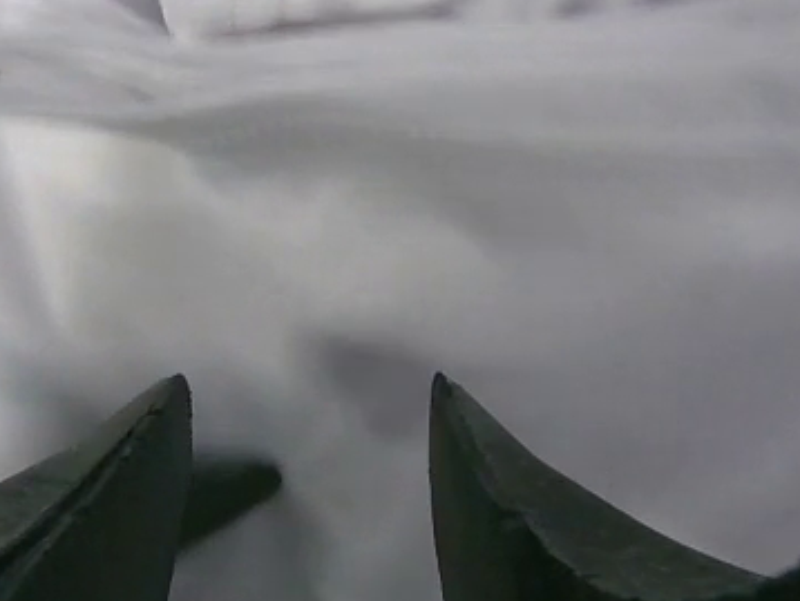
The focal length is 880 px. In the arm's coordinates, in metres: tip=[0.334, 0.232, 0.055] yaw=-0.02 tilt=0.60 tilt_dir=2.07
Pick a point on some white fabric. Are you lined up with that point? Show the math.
White fabric: pixel (700, 237)
Going straight down, the gripper lands at: (375, 315)
Error right in the picture ≈ 0.062 m
Error up in the picture ≈ 0.023 m
Picture right, in the arm's axes = (cos(yaw), sin(yaw)) = (cos(-0.02), sin(-0.02)) = (1.000, -0.020)
Picture up, in the arm's axes = (-sin(yaw), cos(yaw)) = (0.020, 1.000)
Move = error right × picture right + error up × picture up = 0.062 × (1.000, -0.020) + 0.023 × (0.020, 1.000) = (0.062, 0.022) m
Goal = tip + move = (0.334, 0.232) + (0.062, 0.022) = (0.396, 0.254) m
Distance to move = √(0.062² + 0.022²) = 0.066 m
Lined up (within 0.02 m)? 0.066 ≥ 0.02, so no
